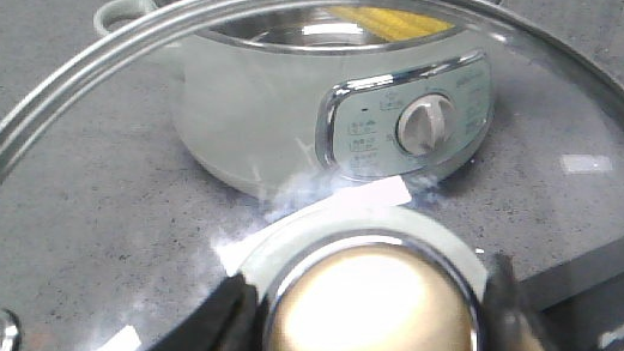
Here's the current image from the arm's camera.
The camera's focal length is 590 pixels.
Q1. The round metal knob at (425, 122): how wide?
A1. That'd be about 1.6 inches.

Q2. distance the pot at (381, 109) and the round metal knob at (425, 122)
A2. 1.2 inches or so.

